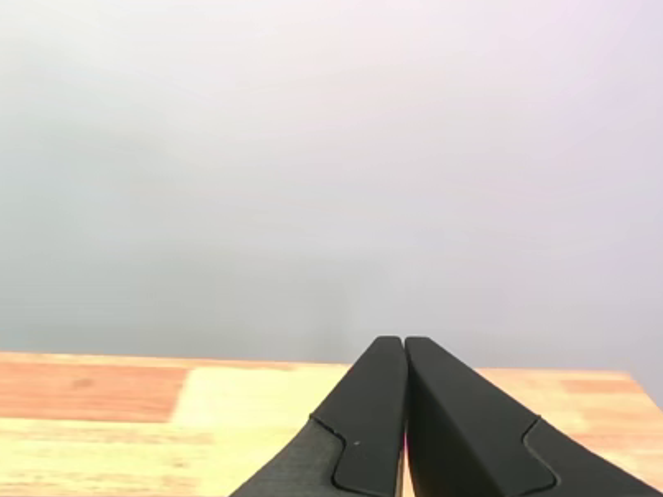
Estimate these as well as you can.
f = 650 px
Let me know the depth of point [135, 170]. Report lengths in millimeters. 1018 mm.
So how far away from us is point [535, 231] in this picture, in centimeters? 103.2 cm or so.
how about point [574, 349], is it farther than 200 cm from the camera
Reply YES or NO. NO.
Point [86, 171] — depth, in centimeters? Close to 102.0 cm.
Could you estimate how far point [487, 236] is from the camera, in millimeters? Depth: 1037 mm.
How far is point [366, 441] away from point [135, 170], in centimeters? ~100.8 cm
